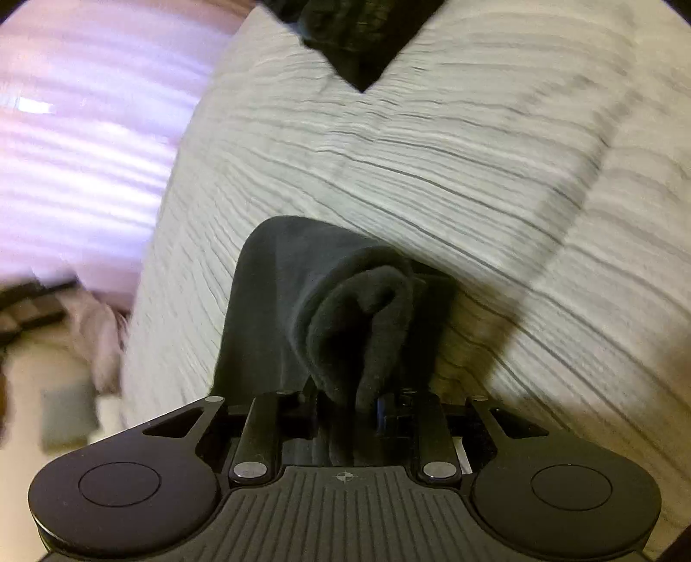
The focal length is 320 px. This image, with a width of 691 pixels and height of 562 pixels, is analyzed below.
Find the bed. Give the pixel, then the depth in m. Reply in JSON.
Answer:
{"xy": [475, 172], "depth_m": 0.173}

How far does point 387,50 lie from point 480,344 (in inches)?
11.28

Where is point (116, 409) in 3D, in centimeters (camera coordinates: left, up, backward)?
(105.0, -55.0, -116.4)

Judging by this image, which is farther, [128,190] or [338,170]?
[128,190]

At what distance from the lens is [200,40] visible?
1045 millimetres

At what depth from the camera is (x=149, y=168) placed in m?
1.322

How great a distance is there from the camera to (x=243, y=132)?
0.503m

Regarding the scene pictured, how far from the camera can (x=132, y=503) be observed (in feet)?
0.126

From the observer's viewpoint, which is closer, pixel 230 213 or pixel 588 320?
pixel 588 320

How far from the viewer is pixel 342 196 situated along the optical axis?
0.881ft

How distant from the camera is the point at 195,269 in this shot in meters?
0.563

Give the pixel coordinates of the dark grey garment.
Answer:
(345, 311)

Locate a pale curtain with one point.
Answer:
(77, 129)

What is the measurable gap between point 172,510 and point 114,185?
5.770ft

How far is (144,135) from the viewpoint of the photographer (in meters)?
1.204

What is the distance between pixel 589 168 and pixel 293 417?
183 millimetres

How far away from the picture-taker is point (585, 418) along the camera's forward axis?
0.106m

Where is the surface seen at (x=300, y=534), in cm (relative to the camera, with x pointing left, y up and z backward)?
(0.6, -3.8, -3.9)

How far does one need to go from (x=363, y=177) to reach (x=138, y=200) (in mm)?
1610

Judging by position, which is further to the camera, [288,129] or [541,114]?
[288,129]
